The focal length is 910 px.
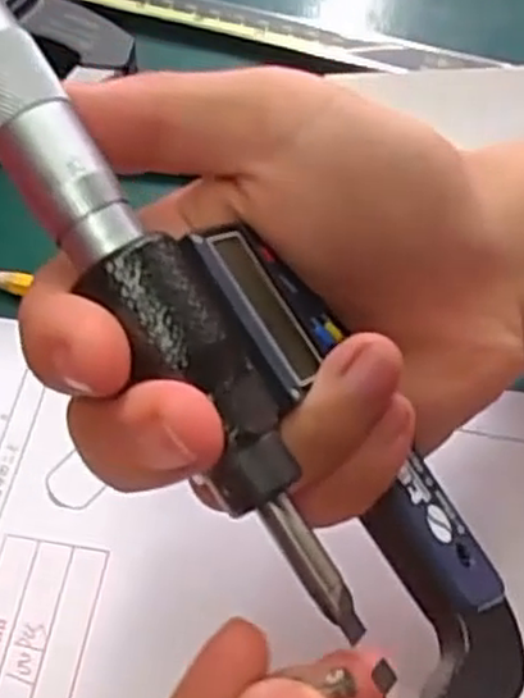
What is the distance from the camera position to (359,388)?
17.1cm

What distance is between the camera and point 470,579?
0.620 ft

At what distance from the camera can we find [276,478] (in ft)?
0.524

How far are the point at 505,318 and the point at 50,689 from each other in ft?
0.482

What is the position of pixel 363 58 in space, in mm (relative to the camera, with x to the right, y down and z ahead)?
(37, -107, 339)

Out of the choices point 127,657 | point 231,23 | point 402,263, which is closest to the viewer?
point 402,263

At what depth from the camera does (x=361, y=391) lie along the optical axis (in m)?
0.171

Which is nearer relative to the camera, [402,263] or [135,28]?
[402,263]

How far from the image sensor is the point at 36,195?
165mm

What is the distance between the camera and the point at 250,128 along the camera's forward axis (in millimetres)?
184

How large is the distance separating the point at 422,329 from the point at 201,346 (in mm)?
57

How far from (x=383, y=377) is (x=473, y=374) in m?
0.031

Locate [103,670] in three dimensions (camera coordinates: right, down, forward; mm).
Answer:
(-41, 84, 231)

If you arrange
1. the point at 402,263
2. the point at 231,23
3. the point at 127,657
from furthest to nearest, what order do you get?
the point at 231,23, the point at 127,657, the point at 402,263

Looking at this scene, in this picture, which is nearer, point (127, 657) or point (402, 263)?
point (402, 263)

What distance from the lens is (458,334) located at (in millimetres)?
192

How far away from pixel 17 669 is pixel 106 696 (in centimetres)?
2.6

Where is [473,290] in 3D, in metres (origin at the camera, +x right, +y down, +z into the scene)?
(0.044, -0.012, 0.193)

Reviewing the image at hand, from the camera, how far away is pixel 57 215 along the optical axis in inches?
6.48

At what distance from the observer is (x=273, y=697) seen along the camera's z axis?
0.497 feet

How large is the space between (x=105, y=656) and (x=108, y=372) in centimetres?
11.3
